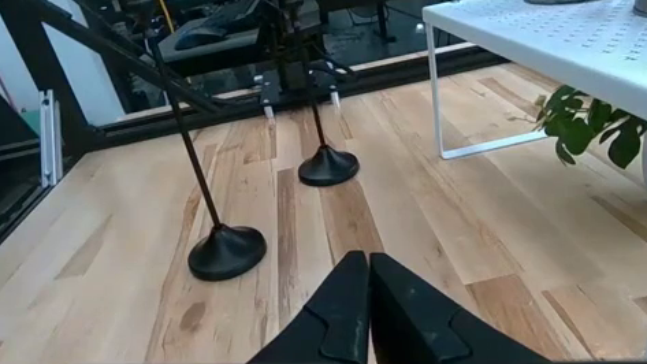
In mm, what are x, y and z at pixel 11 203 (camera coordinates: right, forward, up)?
(-417, 592, -29)

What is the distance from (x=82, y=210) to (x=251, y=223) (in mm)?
243

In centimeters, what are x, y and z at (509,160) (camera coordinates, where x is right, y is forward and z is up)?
(19.2, 45.4, 2.2)

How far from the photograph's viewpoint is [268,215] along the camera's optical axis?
0.449m

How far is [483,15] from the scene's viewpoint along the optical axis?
332mm

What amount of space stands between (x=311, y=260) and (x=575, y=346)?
20.0cm

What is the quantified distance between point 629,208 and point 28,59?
75.8 centimetres

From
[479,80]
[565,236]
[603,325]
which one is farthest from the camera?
[479,80]

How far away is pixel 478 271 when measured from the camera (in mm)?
324

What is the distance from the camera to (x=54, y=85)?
26.16 inches

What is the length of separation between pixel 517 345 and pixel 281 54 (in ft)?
2.116

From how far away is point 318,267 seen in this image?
14.27 inches

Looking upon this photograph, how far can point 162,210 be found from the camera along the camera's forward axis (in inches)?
19.83

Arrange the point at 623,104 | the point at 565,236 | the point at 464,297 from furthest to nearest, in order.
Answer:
the point at 565,236
the point at 464,297
the point at 623,104

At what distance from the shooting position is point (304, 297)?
33.5cm

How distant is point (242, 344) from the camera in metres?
0.306

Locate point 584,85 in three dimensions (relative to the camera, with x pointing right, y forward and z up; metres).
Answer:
(0.124, 0.209, 0.046)

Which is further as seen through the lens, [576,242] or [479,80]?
[479,80]

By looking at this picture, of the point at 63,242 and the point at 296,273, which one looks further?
the point at 63,242

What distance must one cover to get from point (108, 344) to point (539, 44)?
0.355m

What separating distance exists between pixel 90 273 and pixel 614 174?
494mm

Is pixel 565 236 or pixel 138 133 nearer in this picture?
pixel 565 236

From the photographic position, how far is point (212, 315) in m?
0.337
